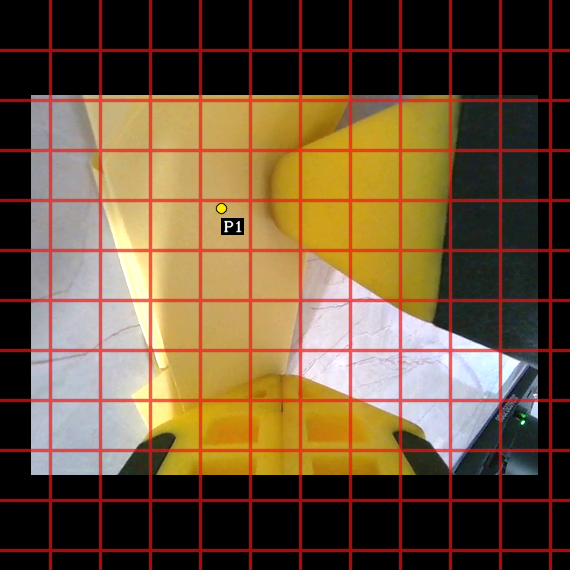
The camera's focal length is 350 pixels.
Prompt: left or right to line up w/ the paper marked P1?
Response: Left.

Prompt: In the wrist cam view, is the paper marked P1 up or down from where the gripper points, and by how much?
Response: Up by 0.052 m.

